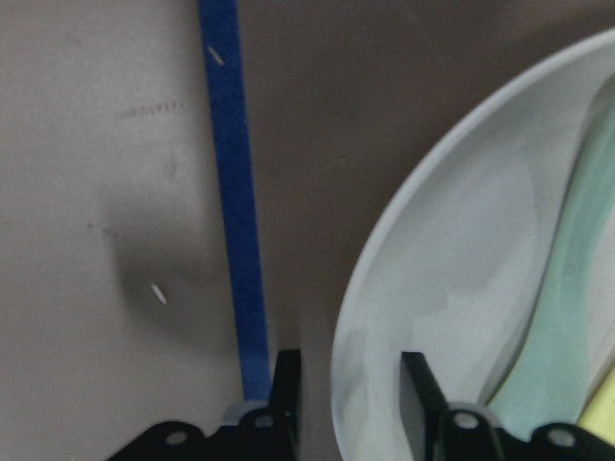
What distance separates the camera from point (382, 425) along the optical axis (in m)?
0.183

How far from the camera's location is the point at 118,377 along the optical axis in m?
0.173

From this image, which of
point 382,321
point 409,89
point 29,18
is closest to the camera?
point 29,18

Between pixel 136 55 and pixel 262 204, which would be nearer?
pixel 136 55

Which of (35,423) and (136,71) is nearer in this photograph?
(136,71)

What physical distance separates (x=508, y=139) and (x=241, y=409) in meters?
0.115

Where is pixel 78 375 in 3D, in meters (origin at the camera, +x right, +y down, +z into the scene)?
(-0.080, 0.051, 0.170)

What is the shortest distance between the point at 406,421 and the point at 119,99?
0.124 metres

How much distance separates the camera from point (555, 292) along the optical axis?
17.8 centimetres

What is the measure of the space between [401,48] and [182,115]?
6.8 centimetres

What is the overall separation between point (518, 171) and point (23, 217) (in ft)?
0.513

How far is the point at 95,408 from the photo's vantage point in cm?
17.6

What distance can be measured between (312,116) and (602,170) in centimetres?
9.9

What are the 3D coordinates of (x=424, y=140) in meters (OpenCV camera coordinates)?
(0.038, -0.029, 0.156)

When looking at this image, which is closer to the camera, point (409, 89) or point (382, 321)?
point (409, 89)

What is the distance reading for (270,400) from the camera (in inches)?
4.63

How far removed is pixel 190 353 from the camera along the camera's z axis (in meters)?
0.174

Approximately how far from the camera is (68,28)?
5.05 inches

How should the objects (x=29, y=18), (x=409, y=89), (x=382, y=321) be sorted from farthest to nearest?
(x=382, y=321) > (x=409, y=89) > (x=29, y=18)

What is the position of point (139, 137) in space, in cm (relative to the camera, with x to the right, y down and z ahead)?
(-4.9, -2.7, 14.2)

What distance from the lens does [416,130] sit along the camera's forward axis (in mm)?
155

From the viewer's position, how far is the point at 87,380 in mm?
171

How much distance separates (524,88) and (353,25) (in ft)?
0.184
